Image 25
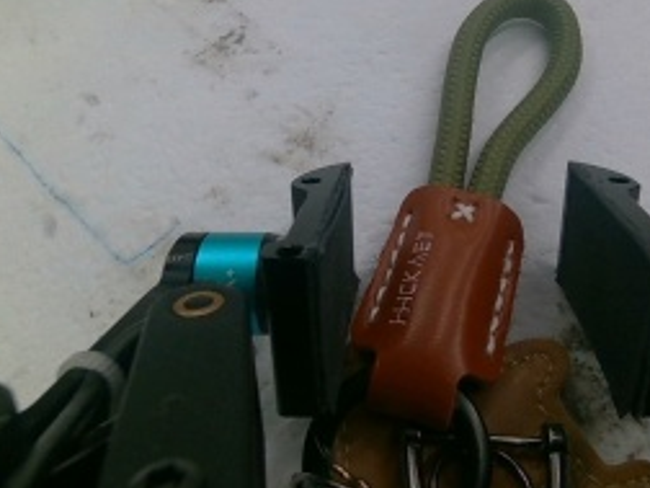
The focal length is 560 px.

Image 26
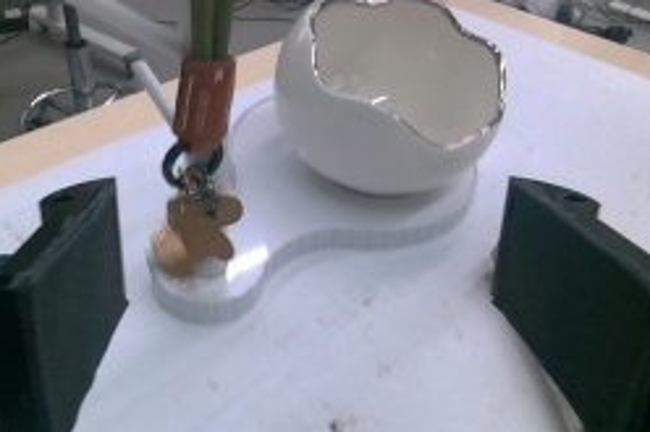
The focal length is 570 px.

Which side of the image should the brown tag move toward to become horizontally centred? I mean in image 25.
left
